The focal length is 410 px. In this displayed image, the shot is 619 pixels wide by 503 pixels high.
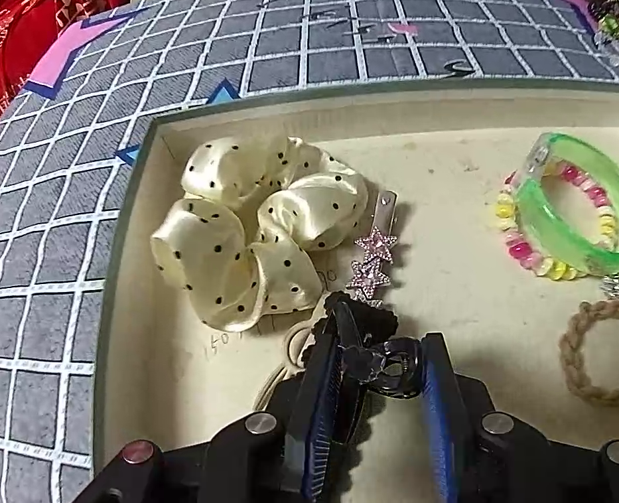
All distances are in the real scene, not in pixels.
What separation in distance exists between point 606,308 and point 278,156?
6.26 inches

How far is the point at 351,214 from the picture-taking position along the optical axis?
168 mm

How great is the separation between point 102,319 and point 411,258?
0.422 ft

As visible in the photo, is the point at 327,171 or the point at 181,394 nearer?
the point at 181,394

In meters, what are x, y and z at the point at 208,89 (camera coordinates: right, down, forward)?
(-0.073, -0.109, 0.261)

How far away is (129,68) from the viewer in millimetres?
298

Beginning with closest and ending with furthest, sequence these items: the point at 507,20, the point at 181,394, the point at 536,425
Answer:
the point at 536,425, the point at 181,394, the point at 507,20

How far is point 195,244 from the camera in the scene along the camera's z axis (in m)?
0.13

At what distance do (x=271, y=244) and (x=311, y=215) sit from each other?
0.02 metres

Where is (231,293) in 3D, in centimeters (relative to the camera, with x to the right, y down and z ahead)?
(-2.7, 1.4, 13.9)

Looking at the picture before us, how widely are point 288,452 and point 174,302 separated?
0.375 ft

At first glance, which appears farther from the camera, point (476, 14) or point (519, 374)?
point (476, 14)

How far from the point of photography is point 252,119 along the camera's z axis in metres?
0.20

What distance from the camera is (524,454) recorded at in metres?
0.06

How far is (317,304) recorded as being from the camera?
0.514 ft

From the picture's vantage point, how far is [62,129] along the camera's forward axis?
271 mm

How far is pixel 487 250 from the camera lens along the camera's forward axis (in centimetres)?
16.7

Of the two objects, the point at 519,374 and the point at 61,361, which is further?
the point at 61,361

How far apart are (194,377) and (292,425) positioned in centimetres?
8.9

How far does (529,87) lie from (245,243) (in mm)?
167

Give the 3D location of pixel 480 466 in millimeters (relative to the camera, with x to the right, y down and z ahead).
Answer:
(32, 43, 68)

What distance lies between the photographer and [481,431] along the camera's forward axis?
0.07 meters

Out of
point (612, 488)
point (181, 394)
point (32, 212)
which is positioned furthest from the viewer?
point (32, 212)
